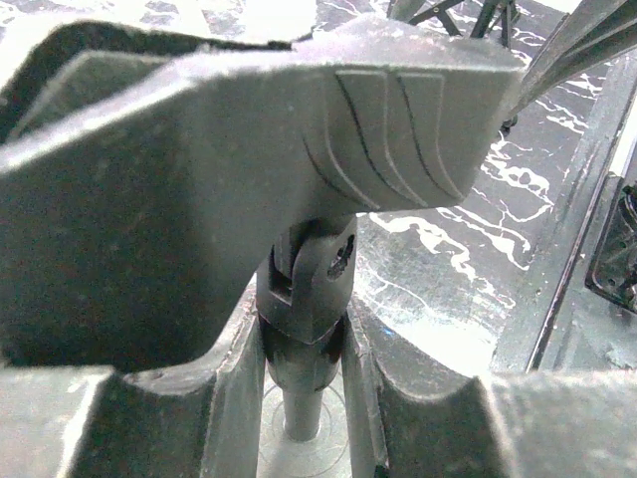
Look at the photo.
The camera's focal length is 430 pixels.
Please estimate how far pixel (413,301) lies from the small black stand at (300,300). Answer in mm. 244 millimetres
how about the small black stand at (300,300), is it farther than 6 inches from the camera No.
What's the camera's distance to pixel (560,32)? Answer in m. 0.192 metres.
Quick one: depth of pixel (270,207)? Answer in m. It's about 0.071 metres away.
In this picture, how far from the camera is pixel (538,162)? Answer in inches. Around 15.9 inches.
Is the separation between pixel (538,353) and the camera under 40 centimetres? Yes.
